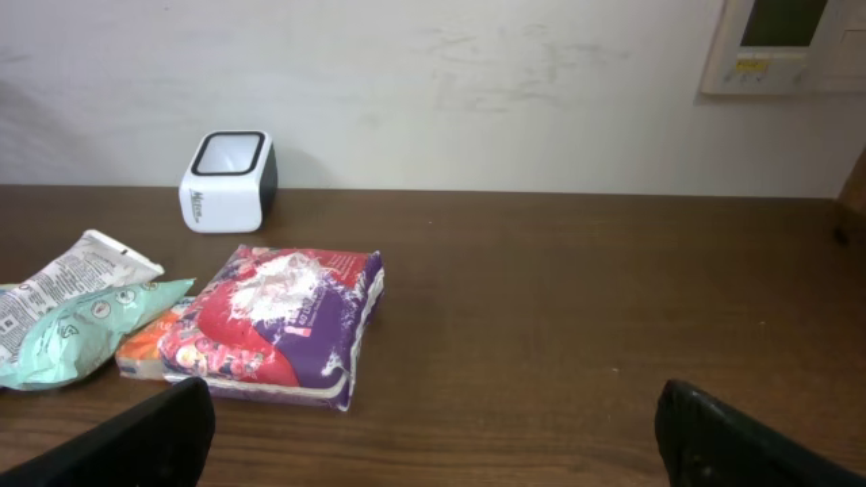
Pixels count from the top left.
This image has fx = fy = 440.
Should the gripper head left in the camera's view if it wants to get sideways closer to the red-and-purple pack located at column 265, row 333?
1. yes
2. no
1.
If the image were flipped so that left becomes right, which side of the red-and-purple pack located at column 265, row 333 would the mint pouch located at column 73, row 338 be on, right or left?
1. right
2. left
1.
